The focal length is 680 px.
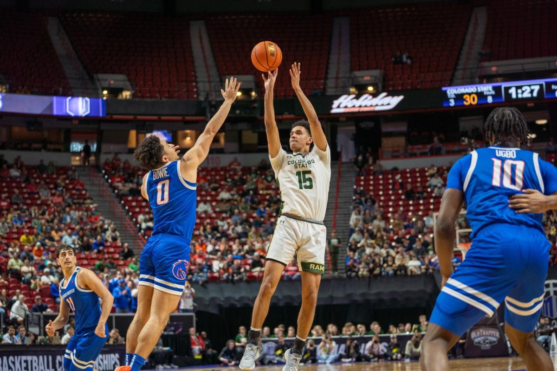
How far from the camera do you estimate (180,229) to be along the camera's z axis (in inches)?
286

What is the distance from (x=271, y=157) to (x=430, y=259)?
16645 mm

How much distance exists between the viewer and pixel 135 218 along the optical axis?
1208 inches

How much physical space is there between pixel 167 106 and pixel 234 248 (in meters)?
9.32

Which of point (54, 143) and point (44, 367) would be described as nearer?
point (44, 367)

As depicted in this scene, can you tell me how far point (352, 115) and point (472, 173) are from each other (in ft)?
92.4

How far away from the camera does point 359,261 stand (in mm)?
25203

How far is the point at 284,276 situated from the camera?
80.1 ft

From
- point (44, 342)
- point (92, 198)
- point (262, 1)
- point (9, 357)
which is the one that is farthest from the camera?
point (262, 1)

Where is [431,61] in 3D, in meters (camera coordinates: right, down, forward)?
(7.95, -6.46, 35.28)

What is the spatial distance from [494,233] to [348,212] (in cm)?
2682

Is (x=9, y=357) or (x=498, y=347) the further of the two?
(x=498, y=347)

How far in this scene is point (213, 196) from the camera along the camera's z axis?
3206cm

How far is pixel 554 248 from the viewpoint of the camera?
75.7ft

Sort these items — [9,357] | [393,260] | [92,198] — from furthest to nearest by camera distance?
[92,198], [393,260], [9,357]

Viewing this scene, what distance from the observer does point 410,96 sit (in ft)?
105

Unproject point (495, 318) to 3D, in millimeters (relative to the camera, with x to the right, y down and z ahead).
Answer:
(5899, 3608, 18406)

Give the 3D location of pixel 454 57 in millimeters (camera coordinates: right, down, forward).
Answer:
(9184, -6692, 35375)

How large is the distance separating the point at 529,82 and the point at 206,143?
2633cm

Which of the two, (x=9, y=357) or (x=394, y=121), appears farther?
(x=394, y=121)

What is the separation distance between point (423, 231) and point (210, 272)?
27.7ft

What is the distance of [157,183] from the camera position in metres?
7.42

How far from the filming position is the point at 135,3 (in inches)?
1601
